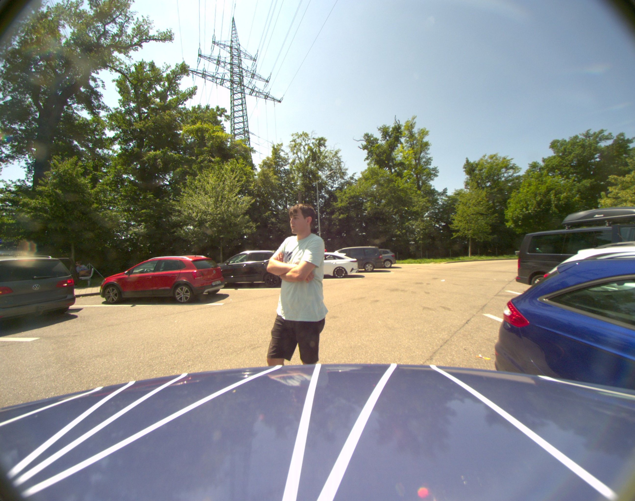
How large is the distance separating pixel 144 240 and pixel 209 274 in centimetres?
1673

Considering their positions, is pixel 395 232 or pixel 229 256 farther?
pixel 395 232

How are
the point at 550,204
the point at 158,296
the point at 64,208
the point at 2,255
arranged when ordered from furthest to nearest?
1. the point at 550,204
2. the point at 2,255
3. the point at 64,208
4. the point at 158,296

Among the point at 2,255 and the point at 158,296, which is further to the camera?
the point at 2,255

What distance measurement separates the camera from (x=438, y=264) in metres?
21.1

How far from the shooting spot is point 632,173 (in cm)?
1398

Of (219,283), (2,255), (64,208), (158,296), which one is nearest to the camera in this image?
(158,296)

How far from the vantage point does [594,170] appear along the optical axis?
4468cm

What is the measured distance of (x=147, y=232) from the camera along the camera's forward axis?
20.7m

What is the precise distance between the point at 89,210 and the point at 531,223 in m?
39.3

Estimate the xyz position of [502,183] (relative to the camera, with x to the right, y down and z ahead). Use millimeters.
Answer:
(31467, -11919, 38207)

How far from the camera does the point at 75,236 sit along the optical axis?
1198 cm

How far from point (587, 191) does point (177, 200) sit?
6977 centimetres

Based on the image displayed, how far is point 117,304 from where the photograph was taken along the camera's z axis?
7065mm

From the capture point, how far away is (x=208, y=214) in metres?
16.2

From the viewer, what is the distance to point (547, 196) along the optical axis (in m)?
23.8

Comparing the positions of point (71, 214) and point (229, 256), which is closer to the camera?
point (71, 214)

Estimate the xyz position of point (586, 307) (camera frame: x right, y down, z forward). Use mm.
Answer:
(1688, 346, 1407)

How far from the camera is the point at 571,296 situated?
1506 mm

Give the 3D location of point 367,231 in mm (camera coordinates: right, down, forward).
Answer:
(6885, -2993, 31239)

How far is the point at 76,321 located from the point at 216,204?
11.6 metres

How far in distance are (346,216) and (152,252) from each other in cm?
1974

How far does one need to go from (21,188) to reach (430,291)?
30155 millimetres
